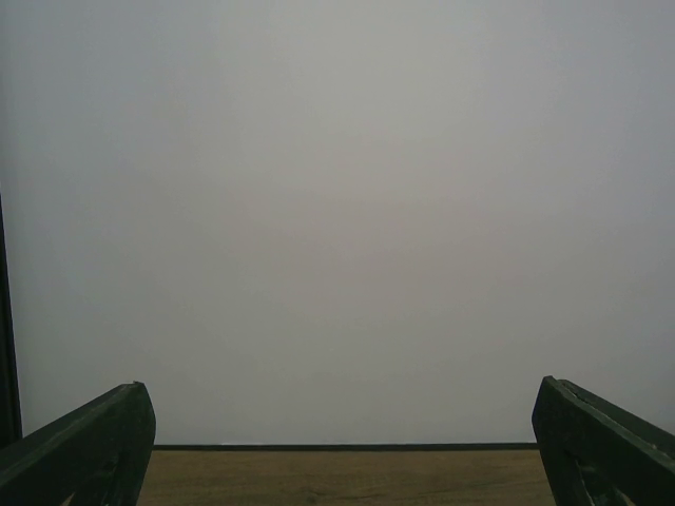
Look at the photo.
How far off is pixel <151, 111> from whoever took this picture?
52.3 cm

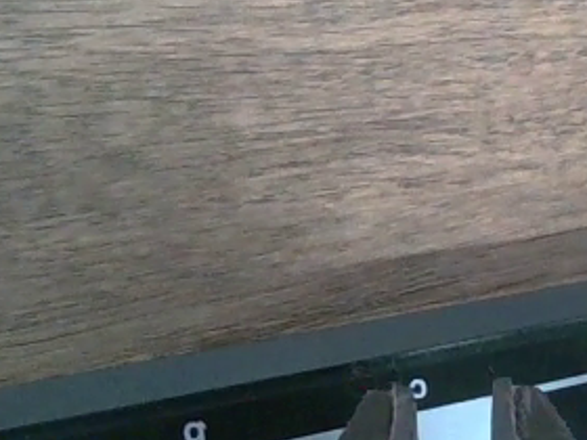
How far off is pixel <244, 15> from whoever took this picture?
15.1 cm

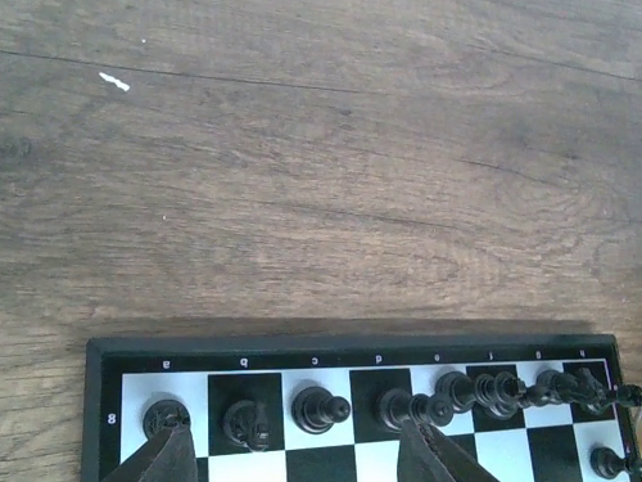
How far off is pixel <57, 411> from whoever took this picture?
18.8 cm

